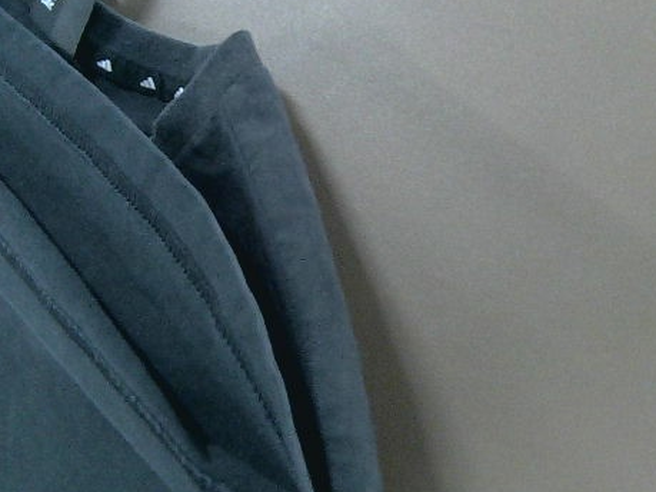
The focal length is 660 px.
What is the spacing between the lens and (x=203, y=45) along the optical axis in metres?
0.25

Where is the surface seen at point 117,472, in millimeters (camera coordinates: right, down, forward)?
(-71, 76, 222)

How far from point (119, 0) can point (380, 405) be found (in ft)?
0.60

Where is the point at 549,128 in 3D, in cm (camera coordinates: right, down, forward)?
(7.2, -3.9, 22.0)

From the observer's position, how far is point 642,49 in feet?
0.71

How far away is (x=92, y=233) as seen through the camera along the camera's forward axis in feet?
0.74

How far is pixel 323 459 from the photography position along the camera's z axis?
198 millimetres

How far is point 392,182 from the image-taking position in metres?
0.23

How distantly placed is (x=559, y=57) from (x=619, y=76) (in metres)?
0.02

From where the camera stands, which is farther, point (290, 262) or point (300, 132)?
point (300, 132)

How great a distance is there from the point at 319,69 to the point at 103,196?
3.50 inches

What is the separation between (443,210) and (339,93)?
0.06 metres

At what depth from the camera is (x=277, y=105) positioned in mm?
225

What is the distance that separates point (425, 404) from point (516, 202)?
0.07 m

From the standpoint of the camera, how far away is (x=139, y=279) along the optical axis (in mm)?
218

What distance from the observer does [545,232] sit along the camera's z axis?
0.22 metres

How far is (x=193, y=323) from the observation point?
0.21m

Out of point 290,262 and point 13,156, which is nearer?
point 290,262

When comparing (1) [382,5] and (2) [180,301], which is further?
(1) [382,5]

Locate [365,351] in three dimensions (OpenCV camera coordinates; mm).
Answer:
(12, 36, 228)

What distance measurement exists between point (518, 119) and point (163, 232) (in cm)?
12.3
